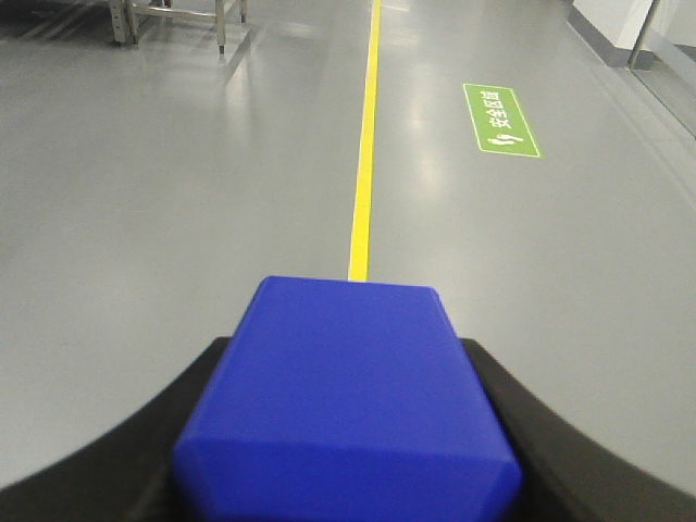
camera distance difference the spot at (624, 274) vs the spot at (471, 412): 1.65 m.
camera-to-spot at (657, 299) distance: 1.65 m.
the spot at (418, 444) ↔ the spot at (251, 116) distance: 2.39 m.
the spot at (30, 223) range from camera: 1.66 m.
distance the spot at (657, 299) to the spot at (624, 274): 0.12 m.
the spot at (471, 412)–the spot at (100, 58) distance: 3.05 m.
